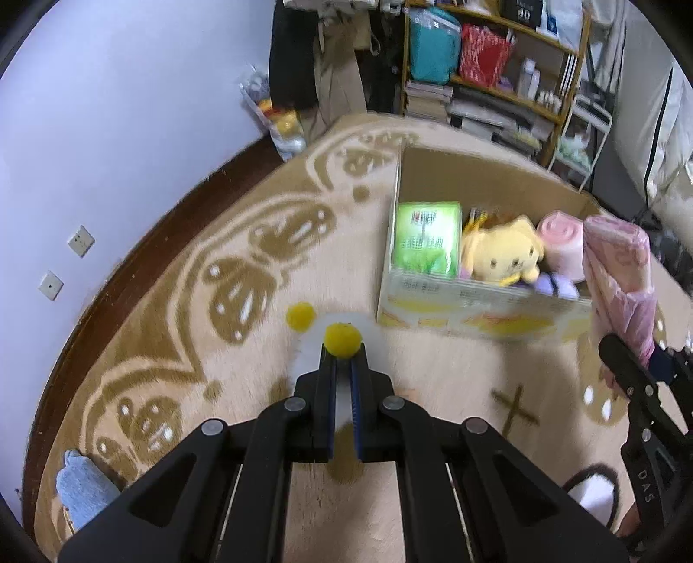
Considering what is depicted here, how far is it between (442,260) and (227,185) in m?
1.173

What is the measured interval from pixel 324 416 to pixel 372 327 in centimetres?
18.8

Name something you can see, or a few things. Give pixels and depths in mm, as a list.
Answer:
- rug (209,270): 299 mm

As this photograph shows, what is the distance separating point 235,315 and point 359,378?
22.7cm

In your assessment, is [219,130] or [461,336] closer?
[461,336]

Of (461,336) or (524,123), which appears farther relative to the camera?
(524,123)

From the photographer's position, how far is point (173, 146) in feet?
2.532

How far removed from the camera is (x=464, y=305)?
17.8cm

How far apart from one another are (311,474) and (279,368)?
0.103 m

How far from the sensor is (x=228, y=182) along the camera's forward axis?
3.587 ft

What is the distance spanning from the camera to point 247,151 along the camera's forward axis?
43.47 inches

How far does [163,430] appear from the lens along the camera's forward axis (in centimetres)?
19.4

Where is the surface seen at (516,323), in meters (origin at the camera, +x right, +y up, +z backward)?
(0.148, -0.035, -0.191)

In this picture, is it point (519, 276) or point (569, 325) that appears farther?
point (519, 276)

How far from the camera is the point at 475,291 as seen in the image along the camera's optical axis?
155 mm

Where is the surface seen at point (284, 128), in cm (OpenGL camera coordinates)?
(-25.1, 66.3, -99.4)

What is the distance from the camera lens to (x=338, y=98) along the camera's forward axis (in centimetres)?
92.4

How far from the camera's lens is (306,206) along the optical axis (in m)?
0.344
